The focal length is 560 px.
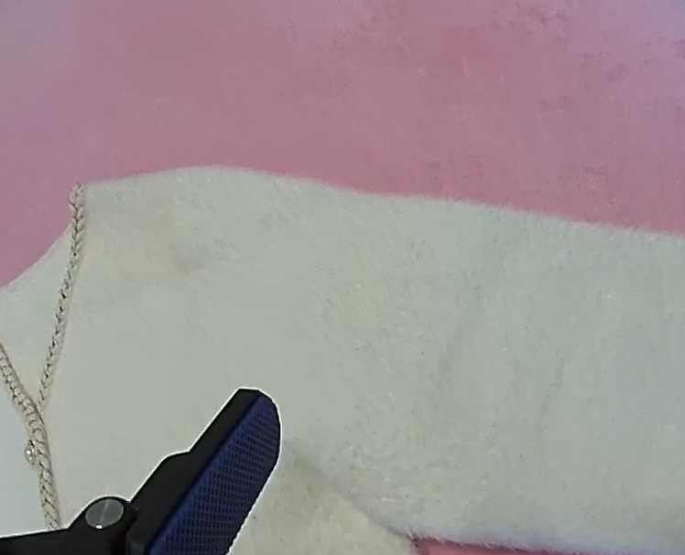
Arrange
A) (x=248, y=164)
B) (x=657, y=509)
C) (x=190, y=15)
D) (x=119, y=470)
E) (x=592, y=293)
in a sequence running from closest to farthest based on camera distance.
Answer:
1. (x=657, y=509)
2. (x=592, y=293)
3. (x=119, y=470)
4. (x=248, y=164)
5. (x=190, y=15)

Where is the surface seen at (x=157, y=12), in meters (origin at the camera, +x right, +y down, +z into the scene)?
(-0.221, -0.279, 0.556)

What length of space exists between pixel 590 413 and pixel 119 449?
27.6 centimetres

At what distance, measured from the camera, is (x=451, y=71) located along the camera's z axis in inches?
13.97

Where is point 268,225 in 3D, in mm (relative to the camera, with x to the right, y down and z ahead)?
(-46, -31, 346)

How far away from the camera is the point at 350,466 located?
10.59 inches

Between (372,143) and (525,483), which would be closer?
(525,483)

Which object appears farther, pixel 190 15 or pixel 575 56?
pixel 190 15

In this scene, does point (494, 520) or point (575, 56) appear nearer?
point (494, 520)

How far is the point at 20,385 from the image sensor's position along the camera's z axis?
391mm

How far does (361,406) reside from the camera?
28.0 cm

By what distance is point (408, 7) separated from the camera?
397 millimetres

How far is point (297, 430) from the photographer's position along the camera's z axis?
28.7cm

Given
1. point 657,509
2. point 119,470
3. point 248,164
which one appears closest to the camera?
point 657,509

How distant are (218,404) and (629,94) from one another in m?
0.306

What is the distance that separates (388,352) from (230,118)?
9.09 inches

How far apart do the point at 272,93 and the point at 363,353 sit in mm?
220

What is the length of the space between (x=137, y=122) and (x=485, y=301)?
1.141 feet

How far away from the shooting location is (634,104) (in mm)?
298

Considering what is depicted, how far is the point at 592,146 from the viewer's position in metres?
0.297

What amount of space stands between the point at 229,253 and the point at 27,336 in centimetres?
21.1

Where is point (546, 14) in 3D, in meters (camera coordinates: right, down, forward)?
(0.135, -0.186, 0.348)

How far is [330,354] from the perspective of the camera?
298 millimetres
